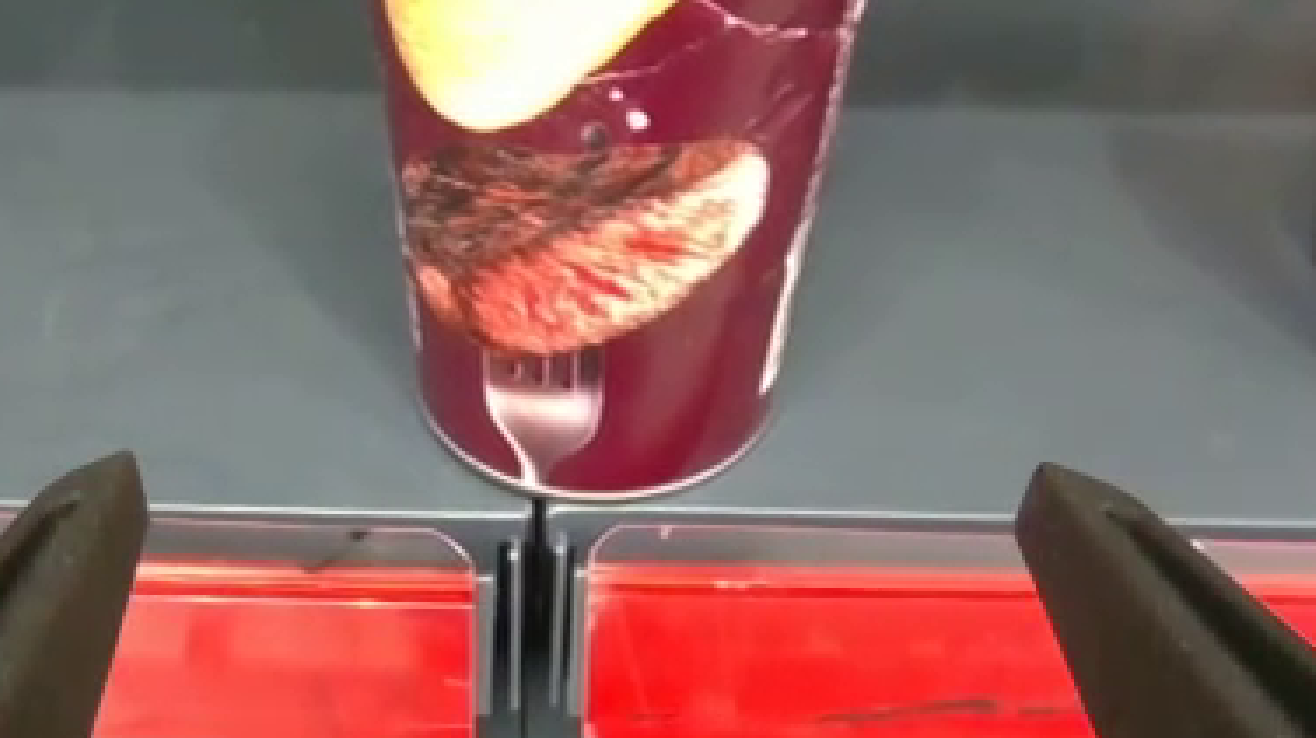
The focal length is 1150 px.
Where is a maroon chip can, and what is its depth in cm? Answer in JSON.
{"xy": [621, 36], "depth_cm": 13.6}
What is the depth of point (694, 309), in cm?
16.8
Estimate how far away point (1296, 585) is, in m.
0.19
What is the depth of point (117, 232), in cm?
24.6
